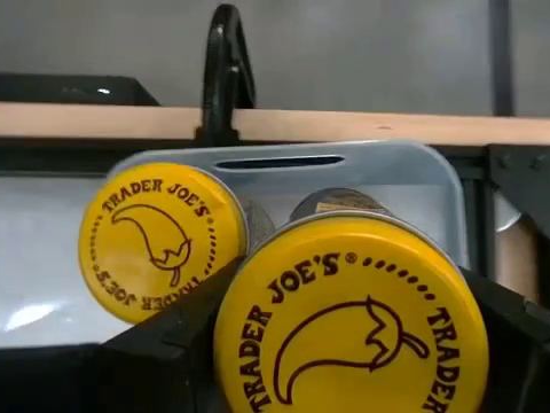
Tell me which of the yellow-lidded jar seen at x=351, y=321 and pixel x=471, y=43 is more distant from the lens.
Pixel x=471, y=43.

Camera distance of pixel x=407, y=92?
1.088 metres.

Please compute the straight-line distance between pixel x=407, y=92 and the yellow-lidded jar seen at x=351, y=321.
1.150 metres.

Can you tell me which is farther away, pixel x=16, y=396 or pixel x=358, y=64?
Pixel x=358, y=64.

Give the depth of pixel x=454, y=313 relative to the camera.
0.063 metres.

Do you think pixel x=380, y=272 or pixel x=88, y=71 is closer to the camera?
Pixel x=380, y=272.

